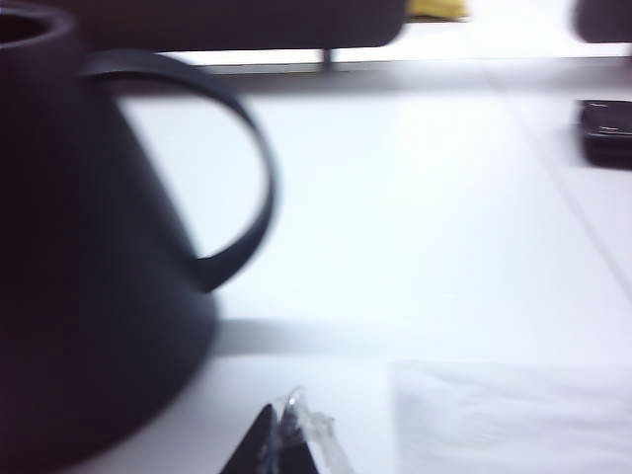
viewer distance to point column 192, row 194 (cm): 37
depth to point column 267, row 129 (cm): 46
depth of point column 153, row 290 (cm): 19
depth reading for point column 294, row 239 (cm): 32
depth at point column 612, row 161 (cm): 38
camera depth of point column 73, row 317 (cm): 17
